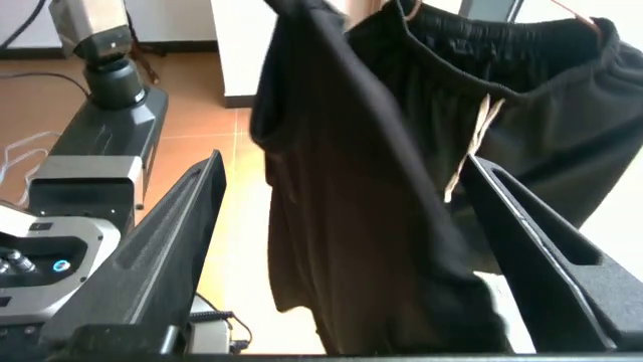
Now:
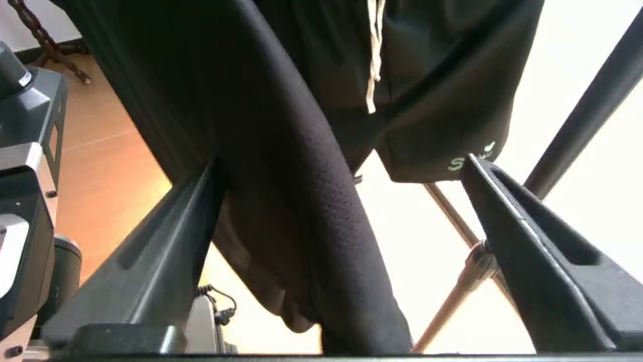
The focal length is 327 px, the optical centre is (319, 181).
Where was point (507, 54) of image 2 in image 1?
[591, 180]
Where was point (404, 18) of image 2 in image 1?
[504, 132]
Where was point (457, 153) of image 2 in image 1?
hidden
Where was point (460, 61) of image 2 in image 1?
[543, 176]
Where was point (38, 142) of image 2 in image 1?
[140, 156]
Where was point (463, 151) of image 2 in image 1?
hidden
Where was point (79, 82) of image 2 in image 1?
[150, 82]
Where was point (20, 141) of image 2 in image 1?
[125, 151]
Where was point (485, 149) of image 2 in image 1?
hidden
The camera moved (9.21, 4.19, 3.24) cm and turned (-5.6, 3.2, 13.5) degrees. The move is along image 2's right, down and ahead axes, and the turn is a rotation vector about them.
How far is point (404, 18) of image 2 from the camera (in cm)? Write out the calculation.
In image 1: (504, 132)
Lens distortion: small
With the camera's turn undone = (504, 132) rotated by (5.6, -3.2, -13.5) degrees = (465, 61)
Disparity in x = 465 - 404 = 61 px
Pixels from centre = 465 - 319 = 146 px
Depth = (focal length * move right - pixels from centre * move ahead) / disparity = (327 * 9.21 - 146 * 3.24) / 61 = (3011.67 - 473.04) / 61 = 2538.63 / 61 = 41.6 cm
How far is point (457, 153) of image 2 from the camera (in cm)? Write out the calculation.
In image 1: hidden, so can't triangulate
Depth ~ 60.0 cm
